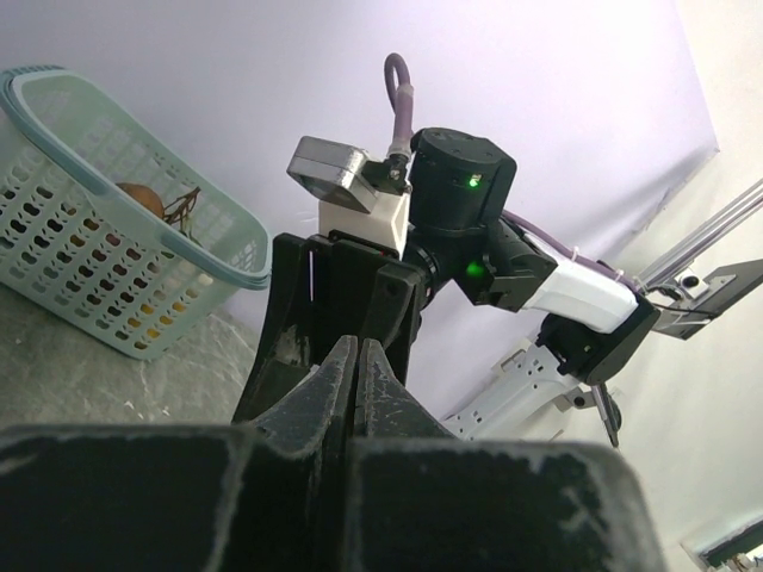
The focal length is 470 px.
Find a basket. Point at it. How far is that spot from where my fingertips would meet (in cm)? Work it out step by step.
Where the fingertips would meet: pixel (384, 348), depth ≈ 14.9 cm
Basket: pixel (86, 253), depth ≈ 43.8 cm
Forward = object depth - fingertip depth = 43.8 - 14.9 = 28.9 cm
Right of the fingertips ≈ -28.0 cm
Down from the fingertips ≈ -5.3 cm
Straight-line distance = √(forward² + right² + down²) = √(28.9² + (-28.0)² + (-5.3)²) = 40.6 cm
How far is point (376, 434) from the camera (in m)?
0.07
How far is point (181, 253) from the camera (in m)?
0.44
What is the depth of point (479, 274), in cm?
36.8
